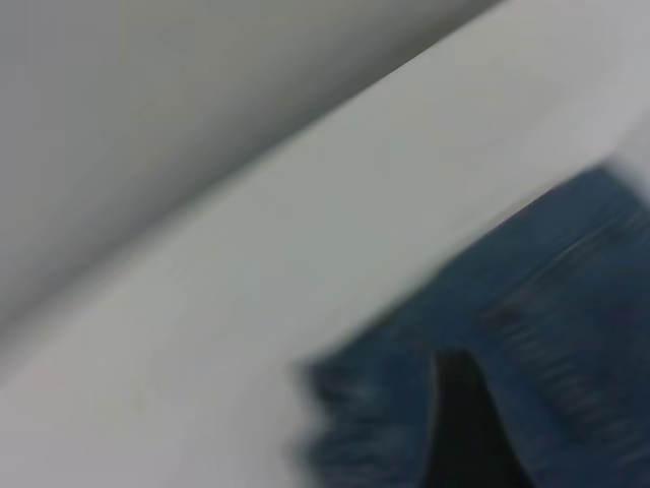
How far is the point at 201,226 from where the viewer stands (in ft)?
1.396

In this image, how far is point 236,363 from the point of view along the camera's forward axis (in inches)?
14.67

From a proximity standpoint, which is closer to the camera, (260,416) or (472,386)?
(472,386)

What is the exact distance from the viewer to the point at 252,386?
1.195ft

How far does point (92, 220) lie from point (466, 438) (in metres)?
0.401

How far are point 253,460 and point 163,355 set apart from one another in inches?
3.43

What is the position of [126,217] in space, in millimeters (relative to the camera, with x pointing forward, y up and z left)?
(449, 24, 148)

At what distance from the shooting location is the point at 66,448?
0.356 metres

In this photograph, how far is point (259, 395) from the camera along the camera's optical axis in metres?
0.361

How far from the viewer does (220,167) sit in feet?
1.539

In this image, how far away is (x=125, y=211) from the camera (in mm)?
449

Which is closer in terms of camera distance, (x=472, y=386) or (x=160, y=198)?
(x=472, y=386)

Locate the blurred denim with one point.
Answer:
(569,326)

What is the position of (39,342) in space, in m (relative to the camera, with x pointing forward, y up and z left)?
(0.395, -0.057, 0.184)

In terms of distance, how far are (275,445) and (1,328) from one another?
199 millimetres

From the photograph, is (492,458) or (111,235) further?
(111,235)

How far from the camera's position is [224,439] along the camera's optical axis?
350 mm

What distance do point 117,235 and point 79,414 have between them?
0.133m
